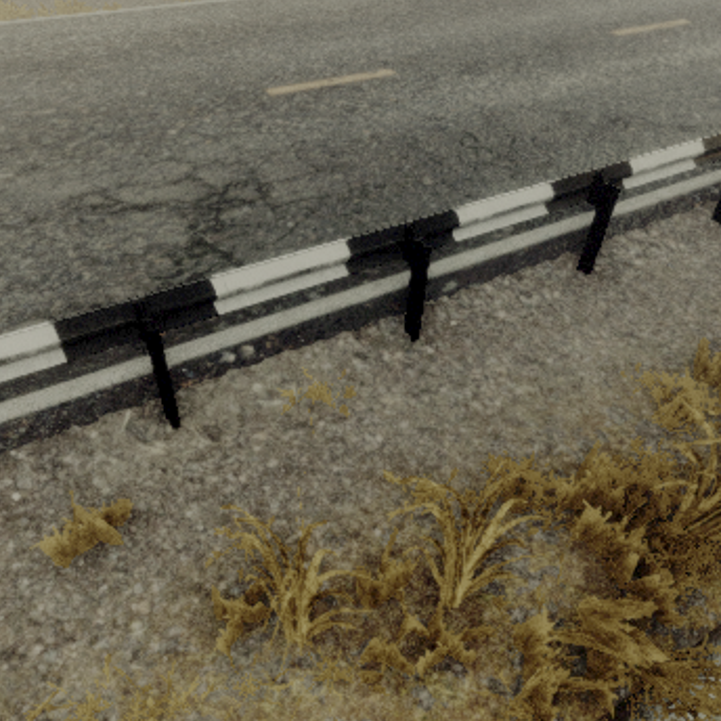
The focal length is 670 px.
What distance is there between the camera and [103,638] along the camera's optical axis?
11.9 feet

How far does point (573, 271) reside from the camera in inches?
252

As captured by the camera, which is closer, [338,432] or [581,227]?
[338,432]

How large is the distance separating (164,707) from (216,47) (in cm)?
837

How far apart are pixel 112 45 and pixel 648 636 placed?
9206 millimetres

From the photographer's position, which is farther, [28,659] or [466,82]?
[466,82]

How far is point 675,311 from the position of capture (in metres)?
6.07

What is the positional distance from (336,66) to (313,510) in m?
6.68

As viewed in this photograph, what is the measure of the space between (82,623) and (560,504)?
295 cm

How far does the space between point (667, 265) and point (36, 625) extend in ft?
20.1

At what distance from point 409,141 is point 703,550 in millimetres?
5421

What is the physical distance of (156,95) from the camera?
8.08 metres

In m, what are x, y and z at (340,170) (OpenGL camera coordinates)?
(-0.18, 1.90, -7.11)

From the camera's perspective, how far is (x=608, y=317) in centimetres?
595

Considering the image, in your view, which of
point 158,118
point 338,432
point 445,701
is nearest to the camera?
point 445,701

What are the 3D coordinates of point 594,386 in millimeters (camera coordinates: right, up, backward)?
(1885, -229, -5282)

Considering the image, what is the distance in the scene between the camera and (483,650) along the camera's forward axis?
3.64 meters

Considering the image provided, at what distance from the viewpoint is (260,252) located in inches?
238

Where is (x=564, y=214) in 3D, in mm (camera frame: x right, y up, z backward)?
(2094, 1445, -6880)

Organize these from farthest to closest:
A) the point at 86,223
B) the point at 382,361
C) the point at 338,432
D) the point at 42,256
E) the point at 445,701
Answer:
1. the point at 86,223
2. the point at 42,256
3. the point at 382,361
4. the point at 338,432
5. the point at 445,701

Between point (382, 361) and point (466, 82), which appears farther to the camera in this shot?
point (466, 82)

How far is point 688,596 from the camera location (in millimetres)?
4013

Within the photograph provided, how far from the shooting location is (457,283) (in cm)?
606
